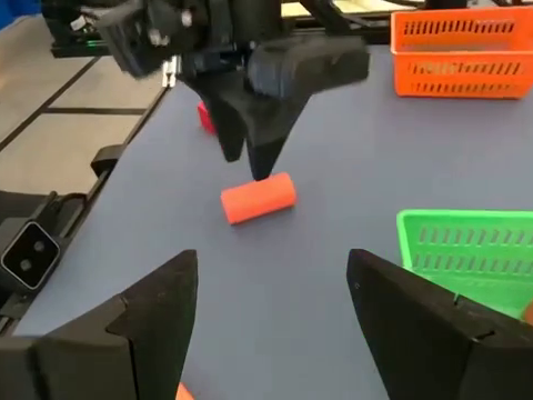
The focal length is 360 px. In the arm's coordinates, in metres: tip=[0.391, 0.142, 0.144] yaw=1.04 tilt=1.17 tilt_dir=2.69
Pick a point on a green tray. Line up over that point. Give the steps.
Green tray: at (499, 256)
Spot straight below the gripper: below the image
Gap right in the image: about 0.135 m
Gap up in the image: about 0.076 m
Image right, in the arm's axes = (cos(yaw), sin(yaw)) = (cos(1.04), sin(1.04)) = (0.506, 0.862)
Image up, in the arm's axes = (-sin(yaw), cos(yaw)) = (-0.862, 0.506)
Move = gap right * image right + gap up * image up = 0.135 * (0.506, 0.862) + 0.076 * (-0.862, 0.506) = (0.003, 0.155) m
New position = tip + move = (0.391, 0.142) + (0.003, 0.155) = (0.394, 0.297) m
Length of the move = sqrt(0.003^2 + 0.155^2) = 0.155 m
Already lined up (within 0.02 m)? 0.155 >= 0.02, so no
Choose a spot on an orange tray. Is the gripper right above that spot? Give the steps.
Orange tray: at (442, 65)
Spot straight below the gripper: below the image
Gap right in the image: about 0.179 m
Gap up in the image: about 0.290 m
Image right, in the arm's axes = (cos(yaw), sin(yaw)) = (cos(1.04), sin(1.04)) = (0.506, 0.862)
Image up, in the arm's axes = (-sin(yaw), cos(yaw)) = (-0.862, 0.506)
Move = gap right * image right + gap up * image up = 0.179 * (0.506, 0.862) + 0.290 * (-0.862, 0.506) = (-0.159, 0.301) m
New position = tip + move = (0.391, 0.142) + (-0.159, 0.301) = (0.232, 0.443) m
Length of the move = sqrt((-0.159)^2 + 0.301^2) = 0.340 m
Lined up (within 0.02 m)? 0.340 >= 0.02, so no
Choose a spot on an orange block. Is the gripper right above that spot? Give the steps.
Orange block: at (254, 199)
Spot straight below the gripper: below the image
Gap right in the image: about -0.021 m
Gap up in the image: about 0.150 m
Image right, in the arm's axes = (cos(yaw), sin(yaw)) = (cos(1.04), sin(1.04)) = (0.506, 0.862)
Image up, in the arm's axes = (-sin(yaw), cos(yaw)) = (-0.862, 0.506)
Move = gap right * image right + gap up * image up = -0.021 * (0.506, 0.862) + 0.150 * (-0.862, 0.506) = (-0.140, 0.058) m
New position = tip + move = (0.391, 0.142) + (-0.140, 0.058) = (0.251, 0.200) m
Length of the move = sqrt((-0.140)^2 + 0.058^2) = 0.152 m
Lined up (within 0.02 m)? 0.152 >= 0.02, so no
